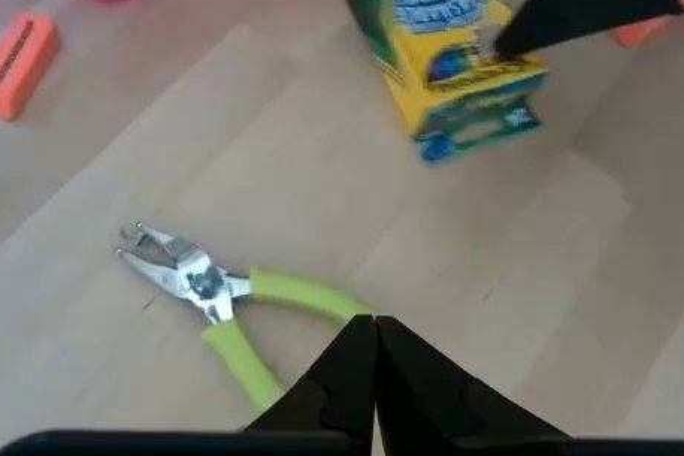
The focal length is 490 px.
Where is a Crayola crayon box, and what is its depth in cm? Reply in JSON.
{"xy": [432, 20], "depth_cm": 24.5}
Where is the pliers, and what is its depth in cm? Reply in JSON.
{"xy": [196, 281], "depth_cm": 21.8}
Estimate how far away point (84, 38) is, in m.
0.265
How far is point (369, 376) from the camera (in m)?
0.075
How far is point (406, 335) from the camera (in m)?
0.093
